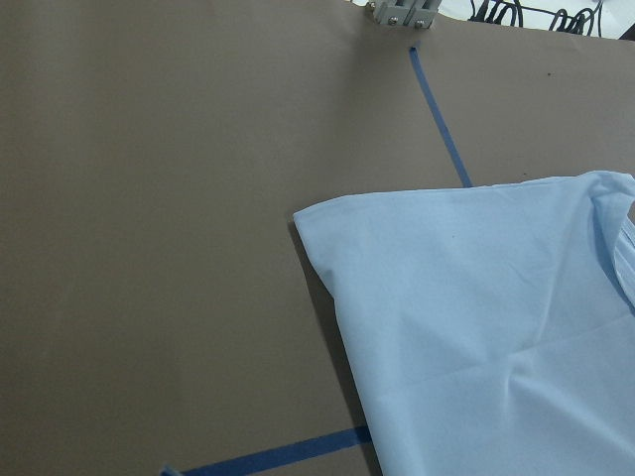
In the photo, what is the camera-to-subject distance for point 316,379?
0.29 metres

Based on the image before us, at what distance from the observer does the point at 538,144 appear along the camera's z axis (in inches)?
18.62

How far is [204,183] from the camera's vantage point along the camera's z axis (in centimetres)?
33.2

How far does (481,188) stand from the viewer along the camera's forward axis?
410mm

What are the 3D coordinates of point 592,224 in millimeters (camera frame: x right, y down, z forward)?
(260, -15, 436)

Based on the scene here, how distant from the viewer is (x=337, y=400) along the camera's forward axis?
11.37 inches

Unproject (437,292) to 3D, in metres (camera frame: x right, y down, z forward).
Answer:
(0.089, 0.039, 0.346)

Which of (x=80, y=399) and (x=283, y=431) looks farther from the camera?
(x=283, y=431)

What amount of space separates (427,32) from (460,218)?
0.24 m

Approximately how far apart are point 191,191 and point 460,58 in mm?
342

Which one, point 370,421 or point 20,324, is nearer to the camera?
point 20,324

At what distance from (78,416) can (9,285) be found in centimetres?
8.6

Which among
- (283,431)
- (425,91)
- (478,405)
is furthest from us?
(425,91)

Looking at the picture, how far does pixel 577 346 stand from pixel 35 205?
403mm

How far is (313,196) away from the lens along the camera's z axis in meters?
0.36

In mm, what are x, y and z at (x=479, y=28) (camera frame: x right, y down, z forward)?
(190, -250, 541)

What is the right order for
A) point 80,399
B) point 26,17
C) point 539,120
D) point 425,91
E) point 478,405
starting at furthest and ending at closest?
point 539,120, point 425,91, point 26,17, point 478,405, point 80,399

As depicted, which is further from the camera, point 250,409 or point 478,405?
point 478,405

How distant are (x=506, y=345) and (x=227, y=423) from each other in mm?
208

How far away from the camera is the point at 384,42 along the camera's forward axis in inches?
18.62

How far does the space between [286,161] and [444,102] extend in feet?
0.63

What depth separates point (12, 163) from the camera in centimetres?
29.7

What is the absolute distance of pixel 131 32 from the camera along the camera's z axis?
0.38 m
